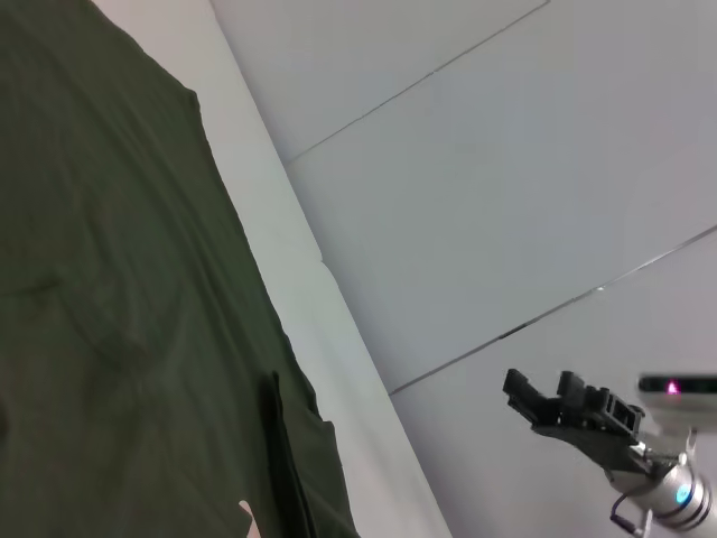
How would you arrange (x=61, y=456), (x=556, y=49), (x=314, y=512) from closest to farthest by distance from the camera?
(x=61, y=456)
(x=314, y=512)
(x=556, y=49)

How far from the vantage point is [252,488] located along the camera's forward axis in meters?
0.43

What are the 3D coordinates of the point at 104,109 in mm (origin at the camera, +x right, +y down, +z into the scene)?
(-187, -125, 523)

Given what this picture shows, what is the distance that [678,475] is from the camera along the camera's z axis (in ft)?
1.89

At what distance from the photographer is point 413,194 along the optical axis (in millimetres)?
970

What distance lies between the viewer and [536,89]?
0.94 m

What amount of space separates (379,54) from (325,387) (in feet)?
1.84

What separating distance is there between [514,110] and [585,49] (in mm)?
120

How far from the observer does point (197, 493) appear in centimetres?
37.5

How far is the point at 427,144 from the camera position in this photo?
977mm

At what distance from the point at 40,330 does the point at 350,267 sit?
67.1cm

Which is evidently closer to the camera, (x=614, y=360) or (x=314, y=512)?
(x=314, y=512)

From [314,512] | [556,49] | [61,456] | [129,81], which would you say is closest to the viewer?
[61,456]

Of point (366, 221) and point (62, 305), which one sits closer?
point (62, 305)

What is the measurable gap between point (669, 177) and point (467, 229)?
0.26m

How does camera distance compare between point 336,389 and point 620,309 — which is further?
point 620,309

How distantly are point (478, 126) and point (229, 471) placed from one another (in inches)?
26.78

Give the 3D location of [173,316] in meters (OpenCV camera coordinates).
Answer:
(-0.118, 0.029, 0.452)

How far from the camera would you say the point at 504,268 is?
91.4cm

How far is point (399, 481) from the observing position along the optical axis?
29.48 inches

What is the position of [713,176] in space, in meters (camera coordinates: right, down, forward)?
(0.450, -0.120, 0.856)

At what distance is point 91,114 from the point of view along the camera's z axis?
1.627ft

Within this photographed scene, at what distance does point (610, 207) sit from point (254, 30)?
607mm
